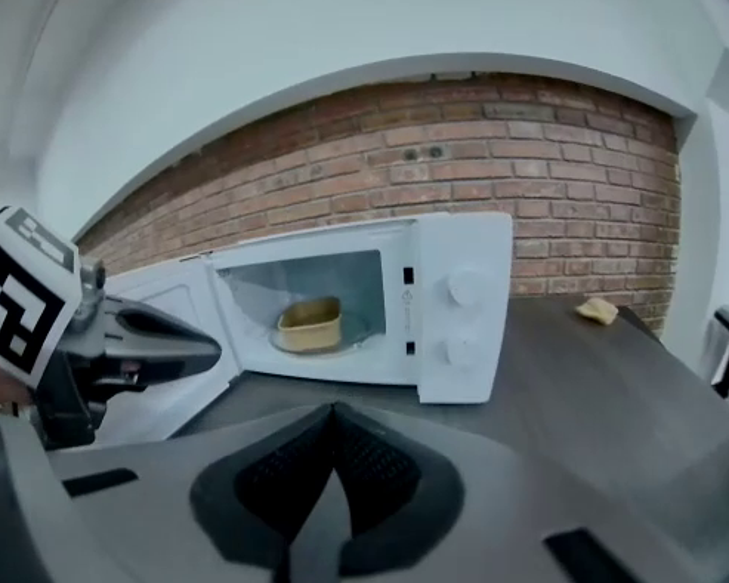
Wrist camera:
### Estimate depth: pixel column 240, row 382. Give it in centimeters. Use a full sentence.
Looking through the camera, pixel column 240, row 382 is about 37 centimeters away.

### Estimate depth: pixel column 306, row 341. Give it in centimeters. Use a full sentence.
Looking through the camera, pixel column 306, row 341 is about 37 centimeters away.

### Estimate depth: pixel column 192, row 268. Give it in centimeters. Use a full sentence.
Looking through the camera, pixel column 192, row 268 is about 29 centimeters away.

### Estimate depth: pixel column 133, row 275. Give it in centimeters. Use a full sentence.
Looking through the camera, pixel column 133, row 275 is about 20 centimeters away.

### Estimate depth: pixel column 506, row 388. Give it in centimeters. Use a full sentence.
Looking through the camera, pixel column 506, row 388 is about 31 centimeters away.

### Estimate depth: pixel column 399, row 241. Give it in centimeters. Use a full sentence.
Looking through the camera, pixel column 399, row 241 is about 26 centimeters away.

